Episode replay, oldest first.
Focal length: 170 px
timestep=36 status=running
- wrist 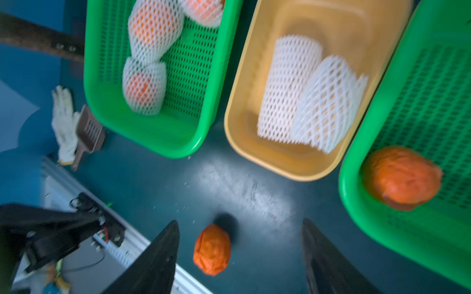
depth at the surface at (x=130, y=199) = 45.1 cm
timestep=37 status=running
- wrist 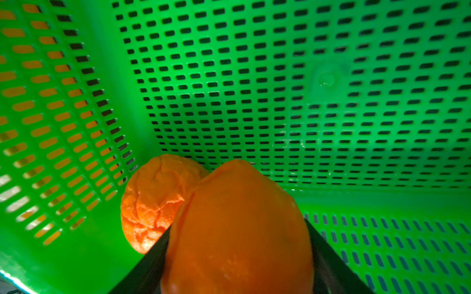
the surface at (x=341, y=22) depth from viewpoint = 10.1 cm
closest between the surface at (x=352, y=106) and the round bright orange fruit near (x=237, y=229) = the round bright orange fruit near (x=237, y=229)
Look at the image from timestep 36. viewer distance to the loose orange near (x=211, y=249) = 29.7 cm
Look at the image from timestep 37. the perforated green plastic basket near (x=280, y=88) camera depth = 12.5 cm
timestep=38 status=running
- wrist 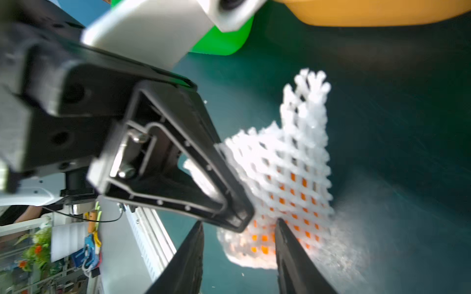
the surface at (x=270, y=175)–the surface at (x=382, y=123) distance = 11.1 cm
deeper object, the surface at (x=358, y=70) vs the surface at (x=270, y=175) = the surface at (x=358, y=70)
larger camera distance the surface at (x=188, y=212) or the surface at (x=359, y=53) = the surface at (x=359, y=53)
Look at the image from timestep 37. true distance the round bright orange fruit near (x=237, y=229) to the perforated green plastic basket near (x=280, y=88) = 9.7 cm
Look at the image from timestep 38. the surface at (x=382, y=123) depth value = 13.2 cm
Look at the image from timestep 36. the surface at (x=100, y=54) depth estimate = 30.0 cm
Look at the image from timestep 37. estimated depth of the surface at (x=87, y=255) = 12.5 cm
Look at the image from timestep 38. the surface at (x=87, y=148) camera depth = 8.4 cm
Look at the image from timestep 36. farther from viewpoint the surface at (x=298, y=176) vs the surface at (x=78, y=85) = the surface at (x=78, y=85)
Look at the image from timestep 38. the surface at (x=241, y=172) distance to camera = 8.6 cm
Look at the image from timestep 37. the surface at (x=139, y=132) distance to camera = 16.2 cm
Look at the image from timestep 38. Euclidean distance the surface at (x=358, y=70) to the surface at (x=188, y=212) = 16.9 cm
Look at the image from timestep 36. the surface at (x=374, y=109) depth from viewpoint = 16.3 cm
